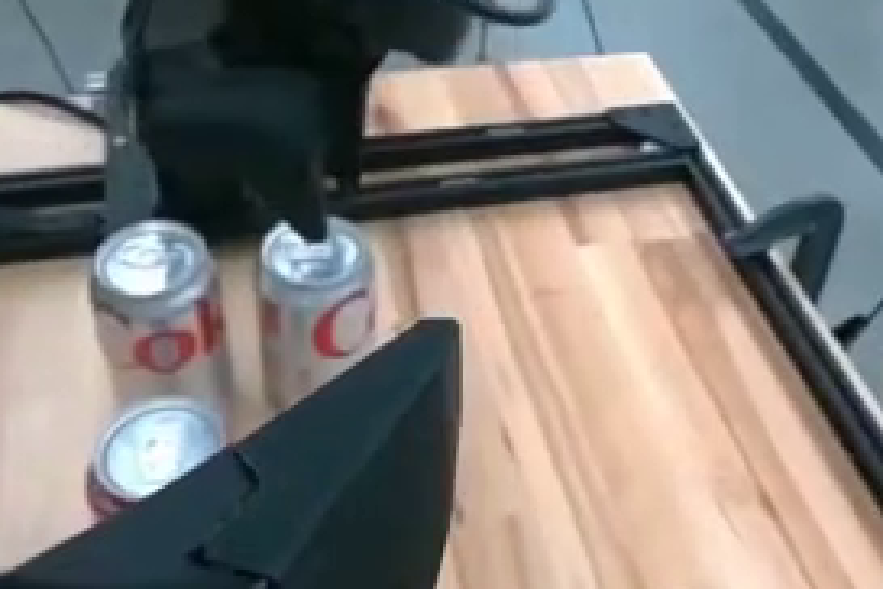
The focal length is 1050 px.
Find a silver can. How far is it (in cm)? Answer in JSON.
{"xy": [160, 325], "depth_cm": 53.1}
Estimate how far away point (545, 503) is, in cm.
59.9
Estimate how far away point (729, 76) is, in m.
2.543
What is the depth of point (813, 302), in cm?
76.6
